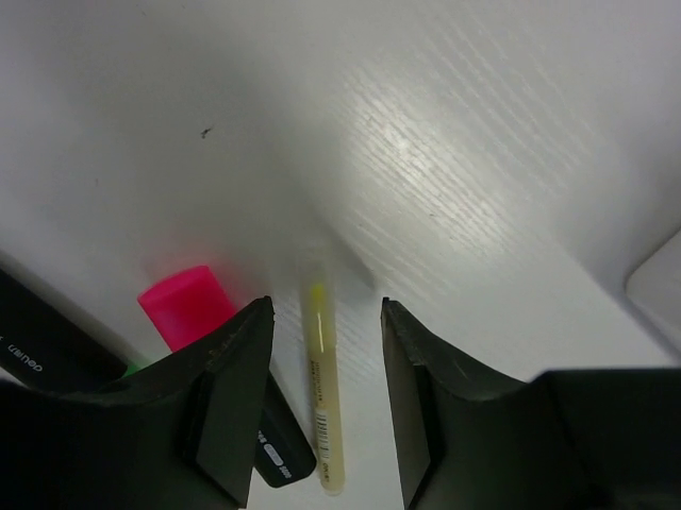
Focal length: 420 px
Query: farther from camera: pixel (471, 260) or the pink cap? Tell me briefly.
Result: It would be pixel (471, 260).
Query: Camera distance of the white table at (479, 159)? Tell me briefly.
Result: 0.145 m.
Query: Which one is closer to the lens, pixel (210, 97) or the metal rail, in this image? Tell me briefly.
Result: I can't answer that: there isn't a metal rail in the photo.
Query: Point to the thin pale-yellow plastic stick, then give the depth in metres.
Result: (324, 425), 0.175 m
